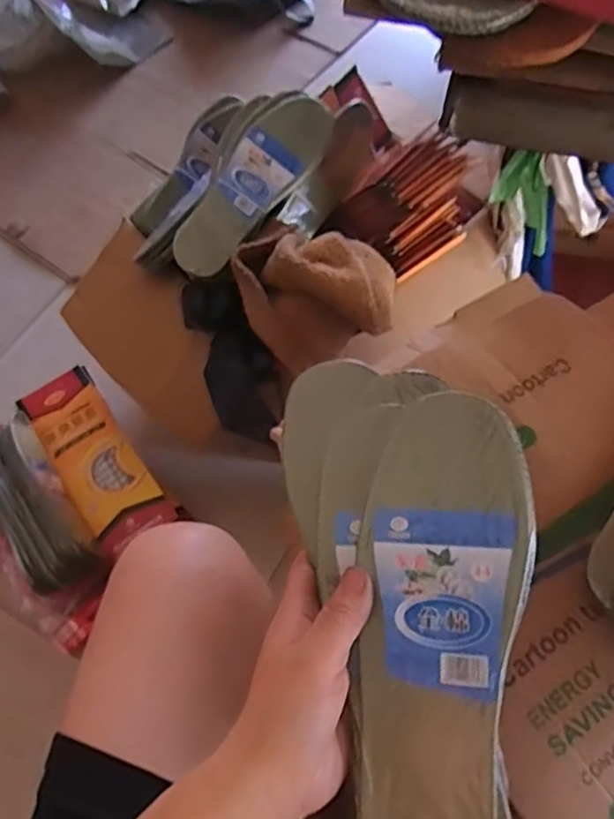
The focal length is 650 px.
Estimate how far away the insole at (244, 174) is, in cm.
71.8
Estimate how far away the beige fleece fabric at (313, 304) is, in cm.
67.8
